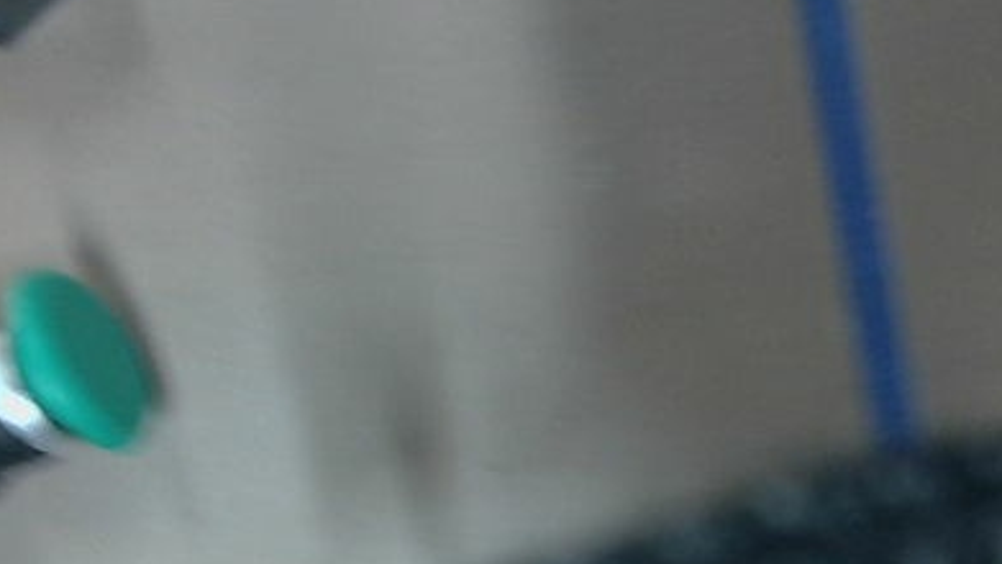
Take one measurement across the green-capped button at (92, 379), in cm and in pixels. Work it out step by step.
Real size ≈ 3.7 cm
Endpoints: (18, 281), (135, 436)
Apparent size = √((135 - 18)² + (436 - 281)²) = 194 px
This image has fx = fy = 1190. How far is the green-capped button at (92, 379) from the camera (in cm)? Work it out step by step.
Distance from the camera = focal length × real size / apparent size = 1190 × 3.7 / 194 = 22.7 cm
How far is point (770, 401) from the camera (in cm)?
25.5
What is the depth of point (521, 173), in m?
0.250
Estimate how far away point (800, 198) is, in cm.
25.0
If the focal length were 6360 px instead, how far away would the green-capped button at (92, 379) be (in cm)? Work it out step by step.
Distance from the camera = focal length × real size / apparent size = 6360 × 3.7 / 194 = 121.3 cm
